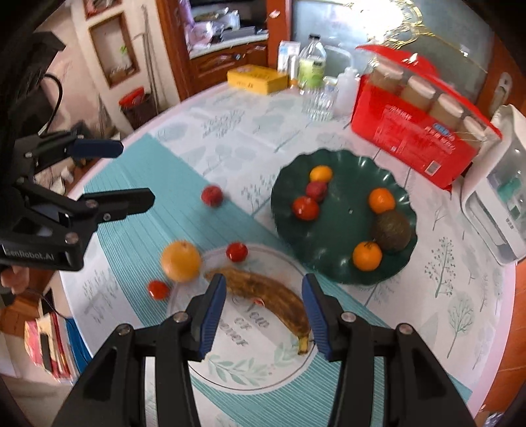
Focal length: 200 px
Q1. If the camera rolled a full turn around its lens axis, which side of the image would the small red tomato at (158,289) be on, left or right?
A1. left

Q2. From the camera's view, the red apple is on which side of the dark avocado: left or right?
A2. left

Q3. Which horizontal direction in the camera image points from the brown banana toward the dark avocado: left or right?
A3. right

